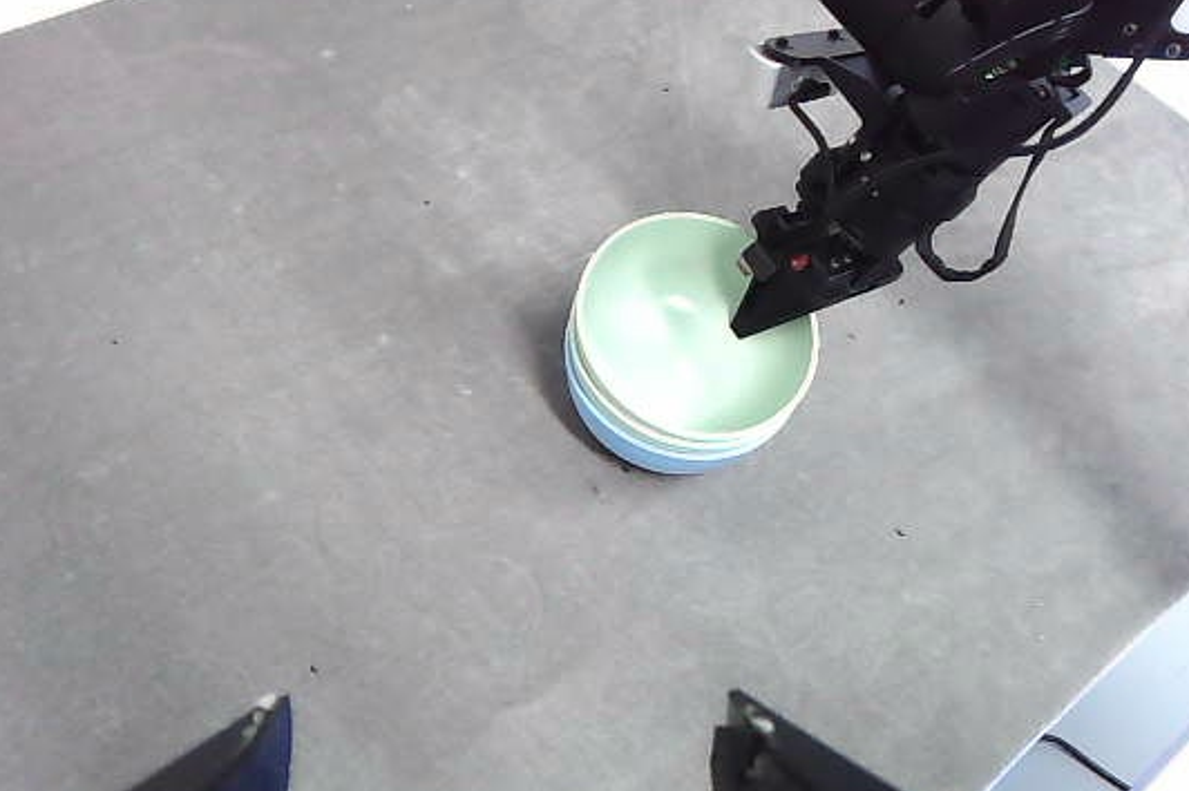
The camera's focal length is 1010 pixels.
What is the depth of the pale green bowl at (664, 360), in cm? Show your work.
Actual size ≈ 14.7 cm
Opposite edges: (610, 238), (767, 436)
Size in the image = √((767 − 610)² + (436 − 238)²) = 253 px
Depth = focal length × actual size / size in the image = 1010 × 14.7 / 253 = 58.7 cm
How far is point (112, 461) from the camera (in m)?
0.57
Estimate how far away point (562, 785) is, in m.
0.50
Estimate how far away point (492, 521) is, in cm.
57.5
